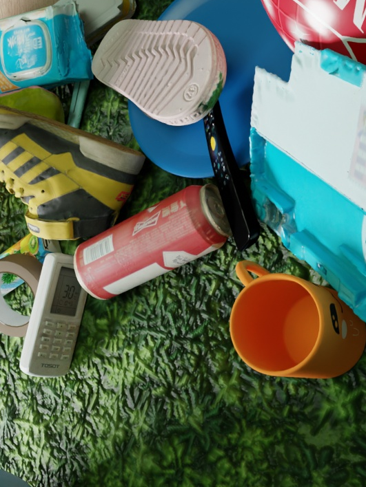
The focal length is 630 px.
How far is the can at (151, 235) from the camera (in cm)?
63.9
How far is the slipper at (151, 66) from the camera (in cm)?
64.2
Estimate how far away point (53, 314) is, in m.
0.691
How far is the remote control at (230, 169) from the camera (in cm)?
59.1
